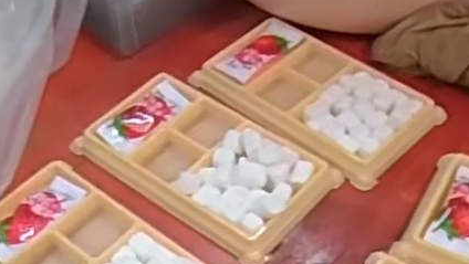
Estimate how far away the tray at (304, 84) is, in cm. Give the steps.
Opposite edges: (231, 44), (406, 152)
Physical span ≈ 12.6 cm
Apparent span = √((406 - 231)² + (152 - 44)²) = 206 px
Focal length ≈ 730 px
Depth = focal length × physical span / apparent span = 730 × 12.6 / 206 = 44.7 cm
